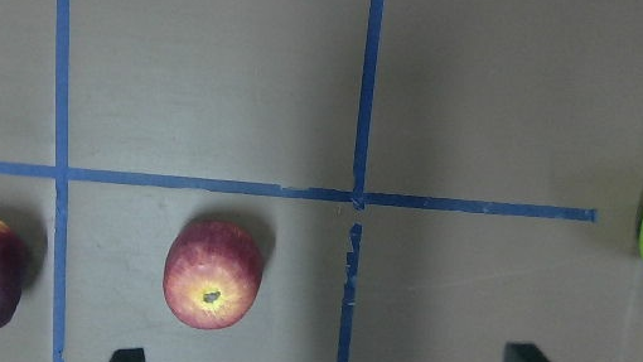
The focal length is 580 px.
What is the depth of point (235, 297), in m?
0.422
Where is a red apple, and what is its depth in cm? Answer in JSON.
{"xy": [214, 262], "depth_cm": 41.8}
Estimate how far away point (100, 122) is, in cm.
46.5
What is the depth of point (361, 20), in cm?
45.0
